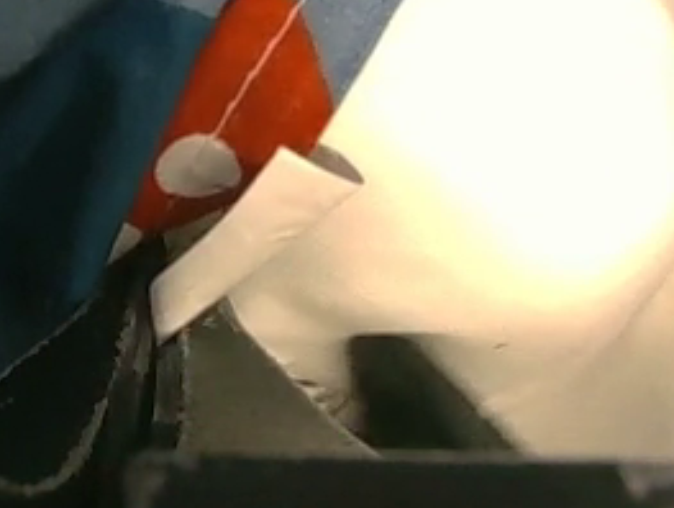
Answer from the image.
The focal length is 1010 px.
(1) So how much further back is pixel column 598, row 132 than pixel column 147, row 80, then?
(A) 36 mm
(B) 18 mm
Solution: (A) 36 mm
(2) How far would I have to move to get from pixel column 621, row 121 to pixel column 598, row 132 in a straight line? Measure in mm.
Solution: 5 mm.
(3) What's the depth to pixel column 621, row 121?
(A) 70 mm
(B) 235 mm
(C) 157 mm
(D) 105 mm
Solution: (C) 157 mm
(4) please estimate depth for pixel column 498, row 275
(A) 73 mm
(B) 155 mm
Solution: (B) 155 mm
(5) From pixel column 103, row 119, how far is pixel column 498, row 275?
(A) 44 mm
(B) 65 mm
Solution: (B) 65 mm
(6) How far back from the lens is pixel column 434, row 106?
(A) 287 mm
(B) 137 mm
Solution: (B) 137 mm
